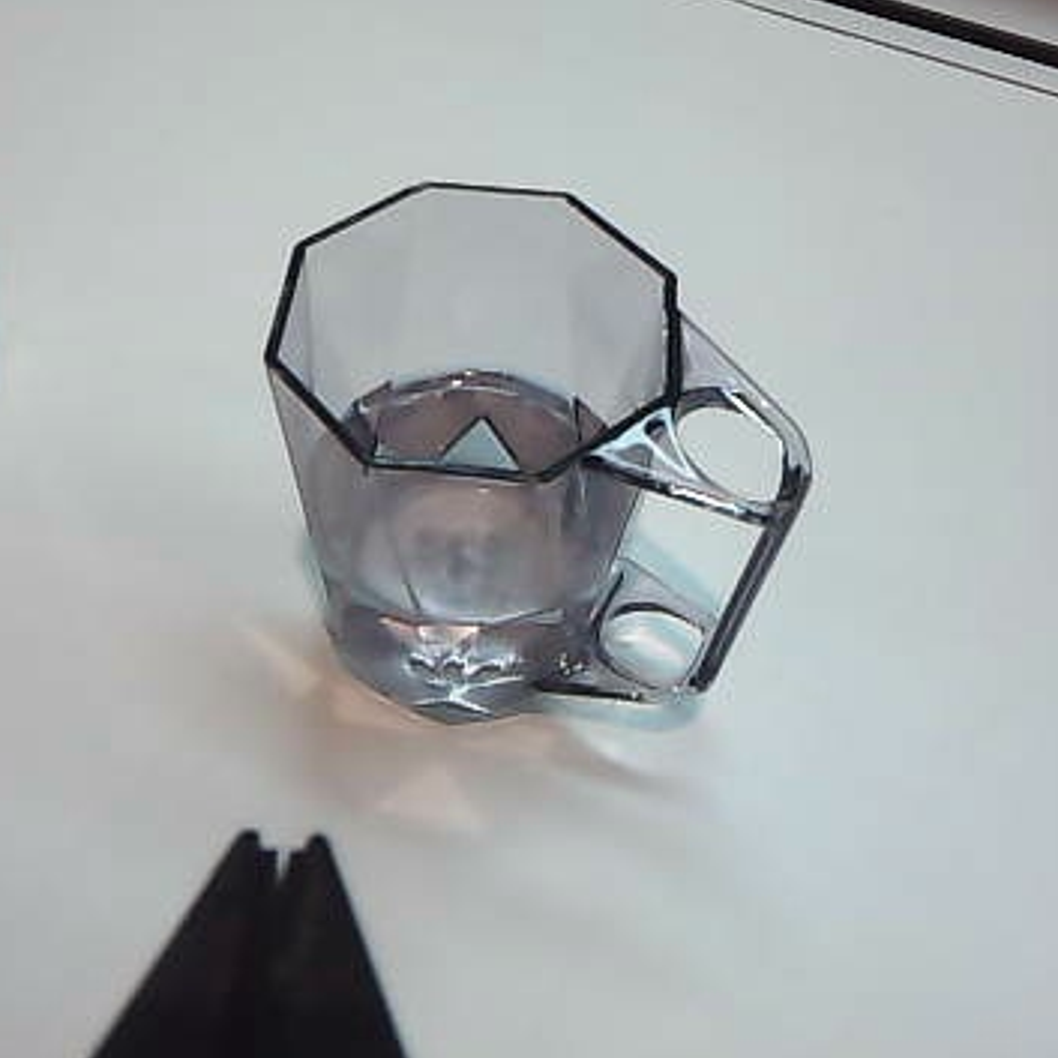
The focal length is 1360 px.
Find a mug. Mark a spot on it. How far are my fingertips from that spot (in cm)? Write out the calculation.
Where the fingertips would meet: at (288, 895), depth ≈ 9.6 cm
Mug: at (490, 367), depth ≈ 31.1 cm
Ahead = object depth - fingertip depth = 31.1 - 9.6 = 21.5 cm
Right of the fingertips ≈ 2.6 cm
Down from the fingertips ≈ -3.7 cm
Distance = √(ahead² + right² + down²) = √(21.5² + 2.6² + (-3.7)²) = 22.0 cm
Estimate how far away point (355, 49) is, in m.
0.489
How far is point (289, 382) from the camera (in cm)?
24.7
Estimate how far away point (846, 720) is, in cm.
31.2
